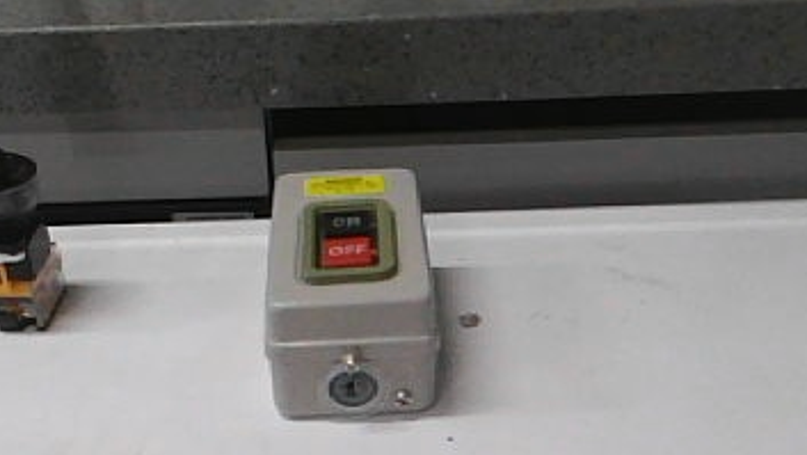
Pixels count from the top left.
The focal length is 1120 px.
Q: Can I get the width of the grey control box in inches? Reply in plain English.
A: Around 2.2 inches across.
